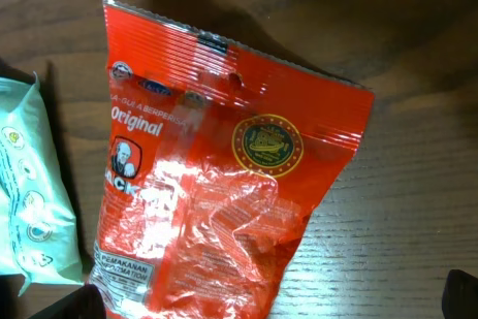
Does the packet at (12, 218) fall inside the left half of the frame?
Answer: yes
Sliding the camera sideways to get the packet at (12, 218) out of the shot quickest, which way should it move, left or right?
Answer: right
